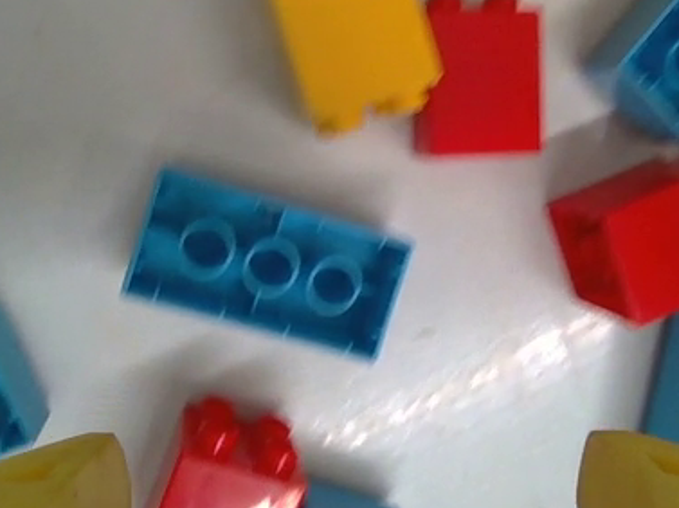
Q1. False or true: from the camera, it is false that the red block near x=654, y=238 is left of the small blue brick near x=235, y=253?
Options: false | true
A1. true

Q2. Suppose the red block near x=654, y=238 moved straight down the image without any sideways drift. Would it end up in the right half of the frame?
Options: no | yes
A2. yes

